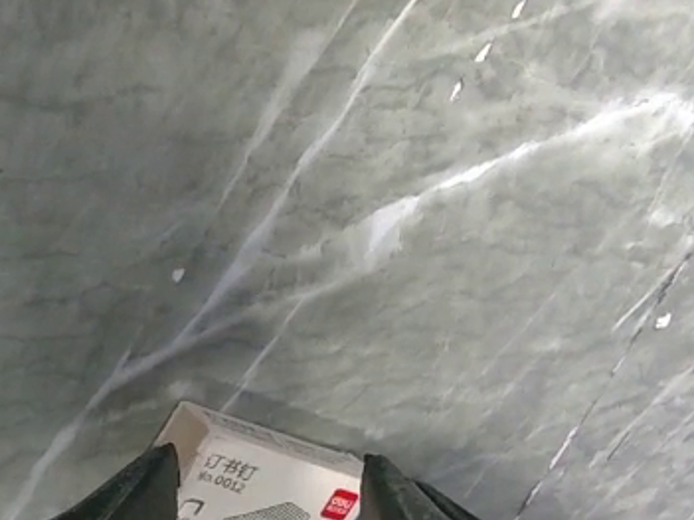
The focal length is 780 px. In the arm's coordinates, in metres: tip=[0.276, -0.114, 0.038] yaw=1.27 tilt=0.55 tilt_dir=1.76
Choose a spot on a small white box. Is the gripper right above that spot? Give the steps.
Small white box: at (269, 499)
Where the gripper would land: (208, 382)
Offset right in the picture: about 0.007 m
Offset up in the picture: about -0.027 m
Picture right, in the arm's axes = (cos(yaw), sin(yaw)) = (cos(1.27), sin(1.27)) = (0.296, 0.955)
Picture up, in the arm's axes = (-sin(yaw), cos(yaw)) = (-0.955, 0.296)
Move = offset right * picture right + offset up * picture up = 0.007 * (0.296, 0.955) + (-0.027) * (-0.955, 0.296) = (0.028, -0.001) m
Target = tip + move = (0.276, -0.114) + (0.028, -0.001) = (0.304, -0.115) m
Distance to move = sqrt(0.028^2 + (-0.001)^2) = 0.028 m
Lined up (within 0.02 m)? 0.028 >= 0.02, so no
